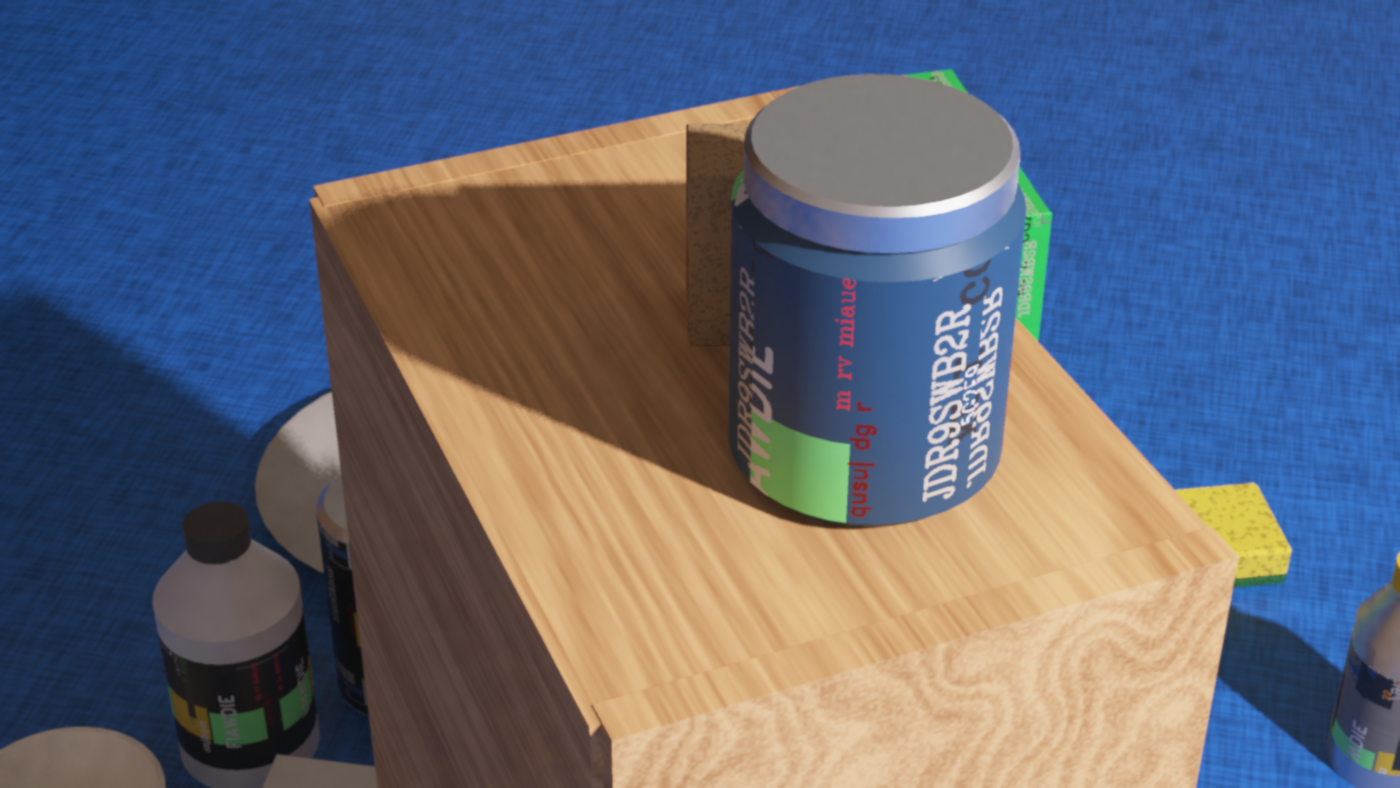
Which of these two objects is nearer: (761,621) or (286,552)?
(761,621)

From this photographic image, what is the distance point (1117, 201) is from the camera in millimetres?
1566

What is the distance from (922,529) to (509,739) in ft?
0.47

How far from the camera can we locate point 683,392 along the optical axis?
2.368 ft

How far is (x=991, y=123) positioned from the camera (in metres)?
0.64

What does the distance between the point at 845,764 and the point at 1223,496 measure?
26.75 inches

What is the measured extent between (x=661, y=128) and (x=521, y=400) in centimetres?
17.1

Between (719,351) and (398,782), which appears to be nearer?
(719,351)

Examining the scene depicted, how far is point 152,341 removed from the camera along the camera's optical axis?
4.700 ft

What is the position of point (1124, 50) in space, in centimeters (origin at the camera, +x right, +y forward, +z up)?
(31.8, 173.7, 25.8)

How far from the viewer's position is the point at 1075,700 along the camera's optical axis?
66.7cm

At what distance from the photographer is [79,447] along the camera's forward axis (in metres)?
1.35

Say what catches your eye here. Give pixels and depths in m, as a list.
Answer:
- jar (873, 298): 0.615 m

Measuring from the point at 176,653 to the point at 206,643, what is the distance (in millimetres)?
22

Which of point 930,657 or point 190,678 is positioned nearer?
point 930,657

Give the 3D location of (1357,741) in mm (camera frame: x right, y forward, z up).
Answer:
(317, 1118, -168)

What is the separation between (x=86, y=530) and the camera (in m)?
1.29

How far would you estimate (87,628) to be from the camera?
1222mm
